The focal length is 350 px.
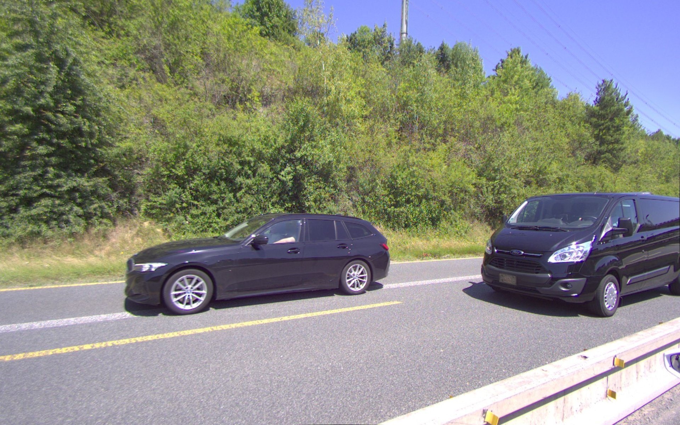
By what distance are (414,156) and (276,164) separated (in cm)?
848

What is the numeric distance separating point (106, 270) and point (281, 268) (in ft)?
15.1

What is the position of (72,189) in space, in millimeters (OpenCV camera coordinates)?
(-7572, -696, 9764)

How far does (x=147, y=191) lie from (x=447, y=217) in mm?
13270

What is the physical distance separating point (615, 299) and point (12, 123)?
13.2 metres

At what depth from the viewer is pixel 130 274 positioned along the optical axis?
7.65 m

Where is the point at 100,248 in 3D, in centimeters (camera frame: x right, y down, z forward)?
(-656, 88, 942)

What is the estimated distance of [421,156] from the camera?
1894cm

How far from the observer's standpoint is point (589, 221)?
7.12 meters

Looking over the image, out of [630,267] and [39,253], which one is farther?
[39,253]

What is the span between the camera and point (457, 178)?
65.1 feet

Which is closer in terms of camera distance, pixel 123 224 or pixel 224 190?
pixel 123 224

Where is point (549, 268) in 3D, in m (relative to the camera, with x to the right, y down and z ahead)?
(3.69, 0.91, 6.23)

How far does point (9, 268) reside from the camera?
6.93 meters

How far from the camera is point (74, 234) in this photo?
31.4 ft

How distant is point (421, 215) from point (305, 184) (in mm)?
6315

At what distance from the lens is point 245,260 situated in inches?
218

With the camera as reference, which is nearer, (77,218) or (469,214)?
(77,218)

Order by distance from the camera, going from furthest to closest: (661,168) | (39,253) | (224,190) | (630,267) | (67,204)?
(661,168) > (224,190) > (67,204) > (39,253) > (630,267)

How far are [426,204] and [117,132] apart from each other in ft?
42.1

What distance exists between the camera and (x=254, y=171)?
12.5 metres

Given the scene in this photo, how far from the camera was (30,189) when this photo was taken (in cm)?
915

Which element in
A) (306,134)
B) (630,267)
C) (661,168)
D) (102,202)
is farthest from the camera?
(661,168)
